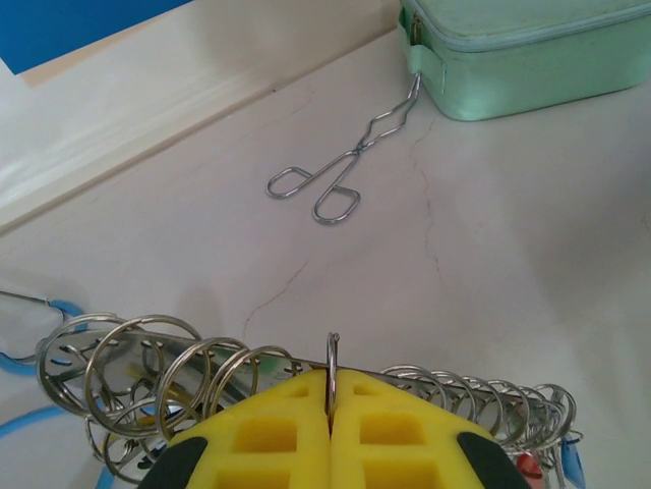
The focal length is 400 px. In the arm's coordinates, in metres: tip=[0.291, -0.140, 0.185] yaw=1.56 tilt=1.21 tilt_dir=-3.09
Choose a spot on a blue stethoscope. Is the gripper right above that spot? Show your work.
Blue stethoscope: at (23, 367)
Where the gripper would land: below the picture
Gap right in the picture ≈ -0.280 m
Gap up in the picture ≈ 0.108 m
Picture right, in the arm's axes = (cos(yaw), sin(yaw)) = (cos(1.56), sin(1.56)) = (0.011, 1.000)
Picture up, in the arm's axes = (-sin(yaw), cos(yaw)) = (-1.000, 0.011)
Move = gap right · picture right + gap up · picture up = -0.280 · (0.011, 1.000) + 0.108 · (-1.000, 0.011) = (-0.111, -0.279) m
New position = tip + move = (0.291, -0.140) + (-0.111, -0.279) = (0.180, -0.419) m
Distance to move = √((-0.111)² + (-0.279)²) = 0.300 m
Lined up (within 0.02 m)? 0.300 ≥ 0.02, so no
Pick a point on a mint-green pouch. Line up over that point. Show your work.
Mint-green pouch: at (491, 58)
Where the gripper would land: below the picture
Gap right in the picture ≈ 0.140 m
Gap up in the picture ≈ 0.347 m
Picture right, in the arm's axes = (cos(yaw), sin(yaw)) = (cos(1.56), sin(1.56)) = (0.011, 1.000)
Picture up, in the arm's axes = (-sin(yaw), cos(yaw)) = (-1.000, 0.011)
Move = gap right · picture right + gap up · picture up = 0.140 · (0.011, 1.000) + 0.347 · (-1.000, 0.011) = (-0.345, 0.144) m
New position = tip + move = (0.291, -0.140) + (-0.345, 0.144) = (-0.054, 0.004) m
Distance to move = √((-0.345)² + 0.144²) = 0.374 m
Lined up before the move (within 0.02 m)? 0.374 ≥ 0.02, so no
